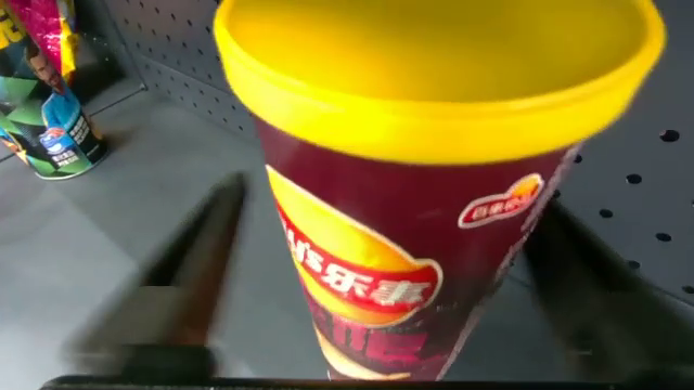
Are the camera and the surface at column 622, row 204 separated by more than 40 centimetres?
nope
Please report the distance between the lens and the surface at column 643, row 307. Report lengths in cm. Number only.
7.3
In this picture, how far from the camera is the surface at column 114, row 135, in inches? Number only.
15.0
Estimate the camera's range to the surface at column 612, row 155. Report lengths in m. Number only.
0.174
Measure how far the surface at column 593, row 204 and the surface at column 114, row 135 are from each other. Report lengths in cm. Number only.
43.2
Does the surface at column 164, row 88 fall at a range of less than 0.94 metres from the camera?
yep
